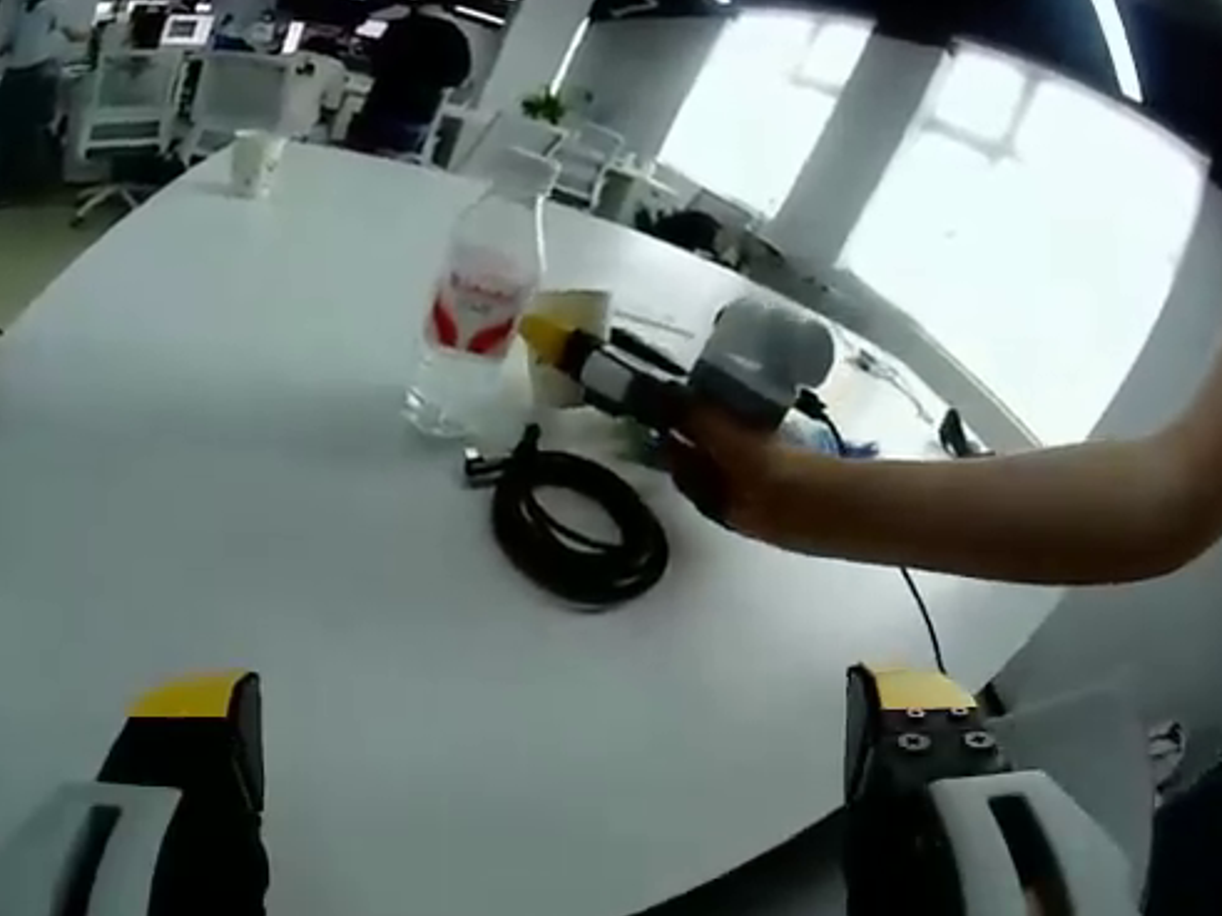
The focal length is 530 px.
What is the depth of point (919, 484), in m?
0.236
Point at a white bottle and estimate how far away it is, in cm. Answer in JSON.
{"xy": [491, 275], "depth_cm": 26.5}
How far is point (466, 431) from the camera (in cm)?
34.3
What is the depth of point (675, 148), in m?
3.921
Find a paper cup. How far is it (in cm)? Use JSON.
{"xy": [573, 307], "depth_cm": 32.0}
